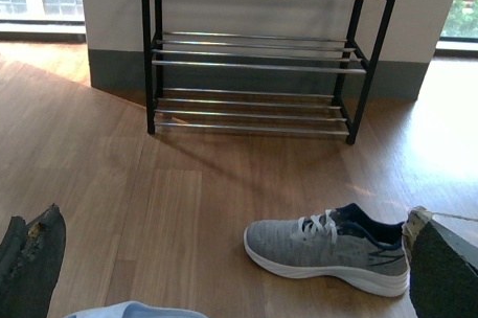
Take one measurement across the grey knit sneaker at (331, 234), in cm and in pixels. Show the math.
True size: about 10.5 cm
Endpoints: (323, 275), (336, 210)
Apparent size = sqrt((336 - 323)^2 + (275 - 210)^2) = 66 px
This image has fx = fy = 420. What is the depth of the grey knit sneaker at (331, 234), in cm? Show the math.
Distance from the camera = focal length * true size / apparent size = 420 * 10.5 / 66 = 66.8 cm
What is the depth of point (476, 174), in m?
0.89
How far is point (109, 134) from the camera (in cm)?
101.8
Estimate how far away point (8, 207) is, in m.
0.81
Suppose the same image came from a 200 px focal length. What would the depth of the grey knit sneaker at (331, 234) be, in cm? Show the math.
Distance from the camera = focal length * true size / apparent size = 200 * 10.5 / 66 = 31.8 cm
